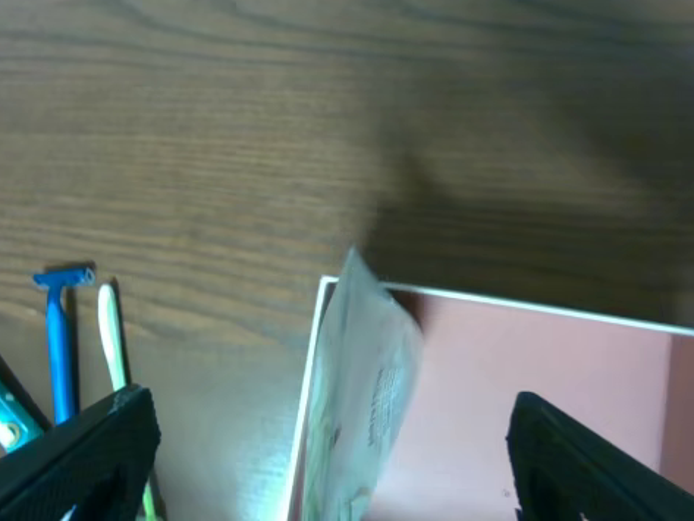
When the toothbrush near (110, 322) is dragged toward the photo's centre, which side of it leads, right or left? Answer: right
If the wrist turned the camera away from the box near (680, 391), would it be turning right or left? Answer: left
After flipping this image so left swaps with right, is the box near (680, 391) on the left or right? Answer: left
